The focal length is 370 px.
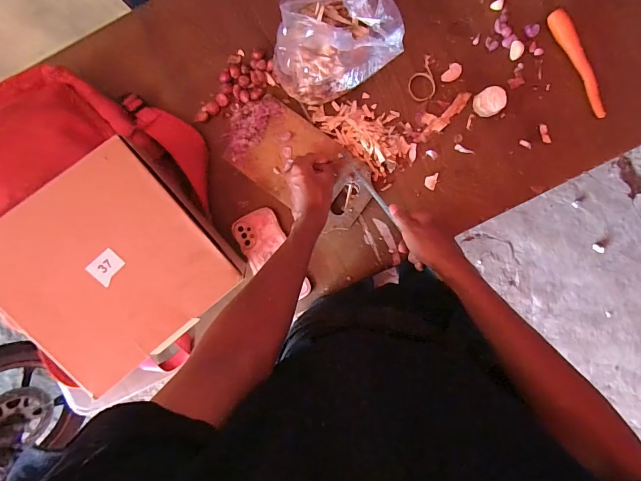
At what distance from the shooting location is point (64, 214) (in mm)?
511

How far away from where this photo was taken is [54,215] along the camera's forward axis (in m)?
0.51

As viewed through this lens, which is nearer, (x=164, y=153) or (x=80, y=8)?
(x=164, y=153)

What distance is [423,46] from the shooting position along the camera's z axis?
59.6cm

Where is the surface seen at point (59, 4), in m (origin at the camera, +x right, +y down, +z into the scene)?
(-0.594, -0.543, 0.872)

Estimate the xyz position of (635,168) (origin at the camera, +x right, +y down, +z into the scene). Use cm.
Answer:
(115.9, -26.4, 126.5)

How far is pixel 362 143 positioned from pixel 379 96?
0.09 metres

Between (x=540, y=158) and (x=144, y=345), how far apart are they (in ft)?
2.22

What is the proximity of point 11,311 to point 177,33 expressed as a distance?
0.49m

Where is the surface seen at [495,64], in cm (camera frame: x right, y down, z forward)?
(29.3, -29.4, 58.6)

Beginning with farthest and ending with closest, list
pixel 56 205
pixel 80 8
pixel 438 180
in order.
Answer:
pixel 80 8 → pixel 438 180 → pixel 56 205

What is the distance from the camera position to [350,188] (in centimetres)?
62.7

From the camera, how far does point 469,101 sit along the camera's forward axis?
59.4cm

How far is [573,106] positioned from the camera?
572 millimetres

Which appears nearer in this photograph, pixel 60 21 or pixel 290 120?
pixel 290 120

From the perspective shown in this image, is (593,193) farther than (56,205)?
Yes

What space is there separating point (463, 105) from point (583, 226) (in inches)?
40.54

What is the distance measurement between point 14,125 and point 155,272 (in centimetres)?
28.4

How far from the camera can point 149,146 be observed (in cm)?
60.8

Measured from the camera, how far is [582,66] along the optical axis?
0.56 meters

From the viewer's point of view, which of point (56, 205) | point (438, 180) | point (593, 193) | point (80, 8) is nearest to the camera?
point (56, 205)

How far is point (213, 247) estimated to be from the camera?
542mm

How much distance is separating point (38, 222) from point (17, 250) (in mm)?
45
